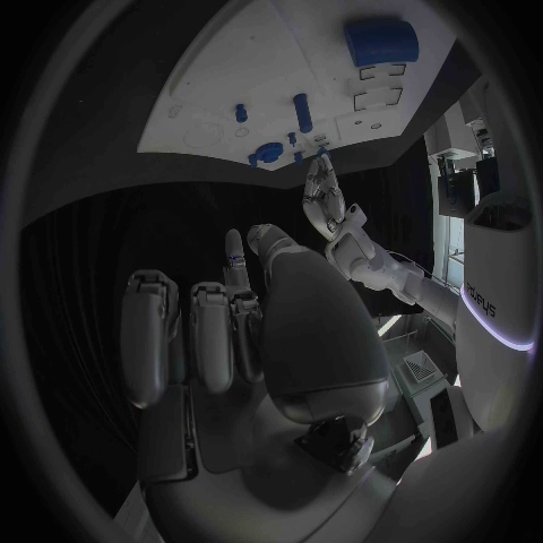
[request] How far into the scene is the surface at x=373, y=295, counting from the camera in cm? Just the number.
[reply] 116.4
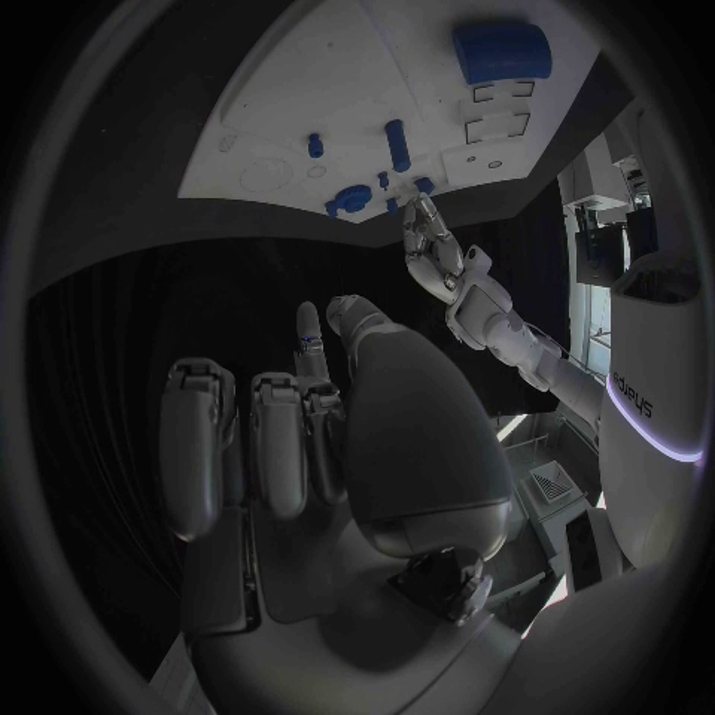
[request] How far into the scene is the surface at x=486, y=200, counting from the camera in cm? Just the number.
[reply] 37.9
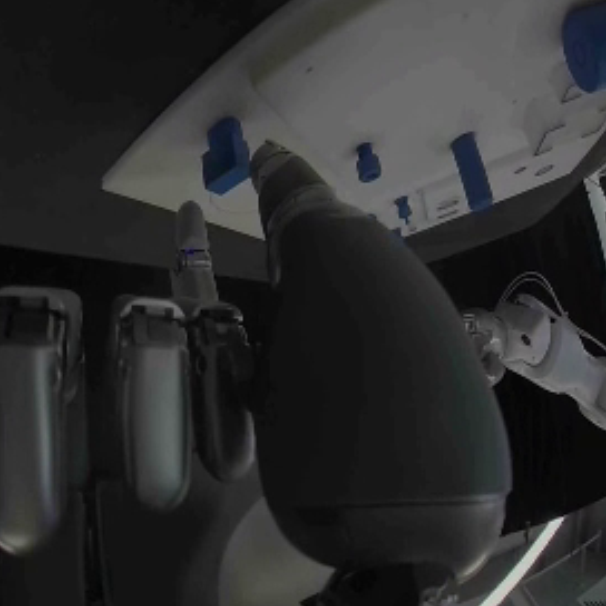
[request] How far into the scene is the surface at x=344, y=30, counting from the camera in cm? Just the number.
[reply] 8.5
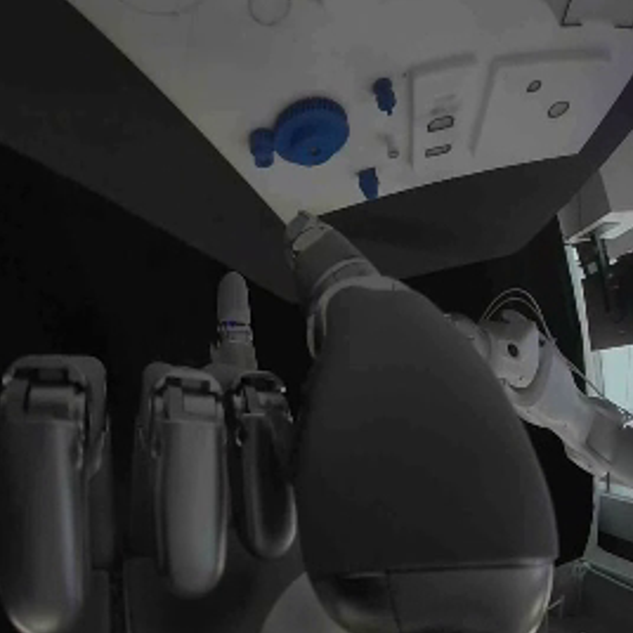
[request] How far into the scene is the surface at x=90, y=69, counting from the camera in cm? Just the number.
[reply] 14.3
